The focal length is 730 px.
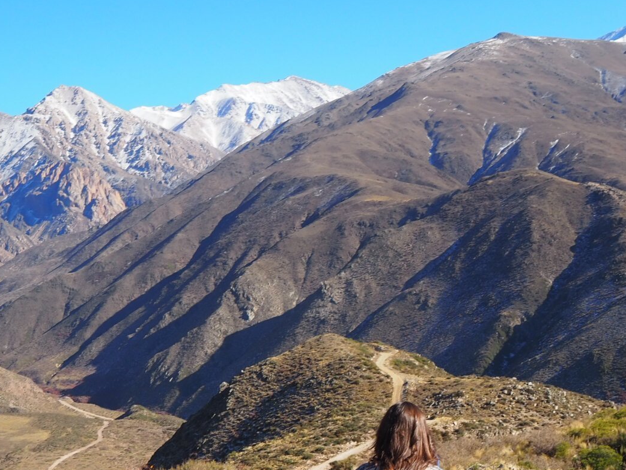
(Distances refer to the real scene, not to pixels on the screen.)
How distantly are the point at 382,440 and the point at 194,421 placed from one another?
43342mm

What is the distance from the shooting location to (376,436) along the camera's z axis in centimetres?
437

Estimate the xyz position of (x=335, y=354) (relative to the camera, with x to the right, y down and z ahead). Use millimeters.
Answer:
(1488, 7951, 47138)

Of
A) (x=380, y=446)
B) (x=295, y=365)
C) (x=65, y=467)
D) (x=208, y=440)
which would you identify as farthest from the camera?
(x=65, y=467)

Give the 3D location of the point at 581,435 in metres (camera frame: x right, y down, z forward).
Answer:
(8.24, 6.18, 21.66)

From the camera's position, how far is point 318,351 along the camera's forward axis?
161 ft

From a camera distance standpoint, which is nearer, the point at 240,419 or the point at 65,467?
the point at 240,419

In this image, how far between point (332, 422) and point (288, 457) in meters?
5.67

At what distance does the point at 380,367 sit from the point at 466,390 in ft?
32.1

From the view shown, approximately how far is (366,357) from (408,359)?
3268 millimetres

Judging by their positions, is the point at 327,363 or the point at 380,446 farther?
the point at 327,363

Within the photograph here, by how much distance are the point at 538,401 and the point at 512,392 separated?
1376 millimetres

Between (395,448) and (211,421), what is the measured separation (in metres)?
39.6

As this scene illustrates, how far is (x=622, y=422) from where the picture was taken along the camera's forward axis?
866 inches

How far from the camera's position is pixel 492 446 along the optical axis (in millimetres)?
22699

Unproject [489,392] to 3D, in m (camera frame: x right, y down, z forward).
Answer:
(8.51, 7.61, 34.23)

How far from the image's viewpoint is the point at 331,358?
4632 centimetres

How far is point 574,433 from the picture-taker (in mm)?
22121

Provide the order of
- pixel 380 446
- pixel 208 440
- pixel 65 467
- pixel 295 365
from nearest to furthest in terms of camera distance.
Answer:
pixel 380 446
pixel 208 440
pixel 295 365
pixel 65 467

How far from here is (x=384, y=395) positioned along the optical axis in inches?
1493

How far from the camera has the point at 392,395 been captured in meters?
37.9

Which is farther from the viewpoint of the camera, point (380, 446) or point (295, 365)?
point (295, 365)

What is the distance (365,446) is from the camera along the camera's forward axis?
28.4m
